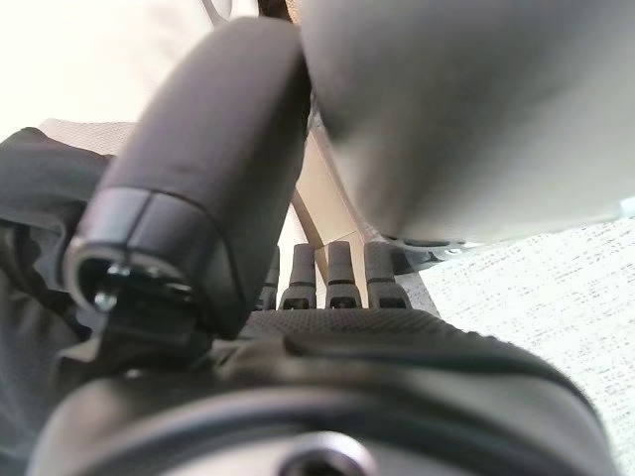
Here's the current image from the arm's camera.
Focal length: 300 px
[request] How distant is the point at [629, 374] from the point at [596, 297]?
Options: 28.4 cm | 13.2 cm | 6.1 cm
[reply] 13.2 cm
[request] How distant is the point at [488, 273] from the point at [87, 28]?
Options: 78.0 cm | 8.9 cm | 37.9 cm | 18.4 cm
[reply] 78.0 cm
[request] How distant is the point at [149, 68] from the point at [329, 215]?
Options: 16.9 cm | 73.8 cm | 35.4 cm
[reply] 35.4 cm
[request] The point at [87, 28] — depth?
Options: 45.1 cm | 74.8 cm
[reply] 45.1 cm
